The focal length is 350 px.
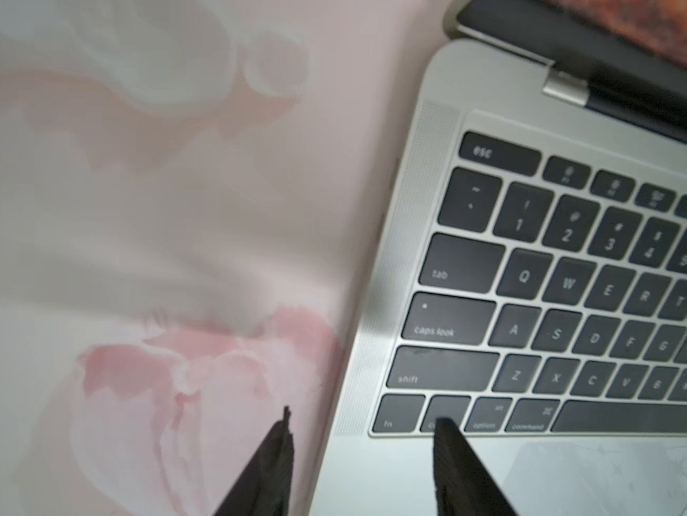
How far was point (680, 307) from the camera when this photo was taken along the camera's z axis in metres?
0.127

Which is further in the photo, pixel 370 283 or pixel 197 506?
pixel 197 506

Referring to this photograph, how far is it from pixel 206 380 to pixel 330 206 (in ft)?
0.205

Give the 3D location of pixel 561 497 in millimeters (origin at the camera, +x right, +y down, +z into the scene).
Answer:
(102, 104, 164)

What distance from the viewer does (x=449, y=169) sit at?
89 mm

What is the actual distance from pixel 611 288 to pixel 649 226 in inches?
0.88

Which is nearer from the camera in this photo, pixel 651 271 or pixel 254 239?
pixel 254 239

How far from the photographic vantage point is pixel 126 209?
0.289 ft

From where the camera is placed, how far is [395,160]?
0.303ft

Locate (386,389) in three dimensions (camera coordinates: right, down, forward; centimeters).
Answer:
(1.4, 3.9, 11.6)

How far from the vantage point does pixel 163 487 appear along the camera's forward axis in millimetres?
125

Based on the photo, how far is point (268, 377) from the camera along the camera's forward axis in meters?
0.114

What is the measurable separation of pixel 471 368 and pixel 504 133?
7.2cm

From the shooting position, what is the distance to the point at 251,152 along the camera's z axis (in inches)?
3.43

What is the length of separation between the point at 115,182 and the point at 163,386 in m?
0.057

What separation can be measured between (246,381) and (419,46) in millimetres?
101

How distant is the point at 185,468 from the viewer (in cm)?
12.3

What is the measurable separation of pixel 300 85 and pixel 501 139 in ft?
0.171

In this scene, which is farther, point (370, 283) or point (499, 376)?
point (499, 376)

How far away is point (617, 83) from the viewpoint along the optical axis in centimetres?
8.6

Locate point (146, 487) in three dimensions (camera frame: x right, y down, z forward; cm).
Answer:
(-6.4, 7.0, 12.4)
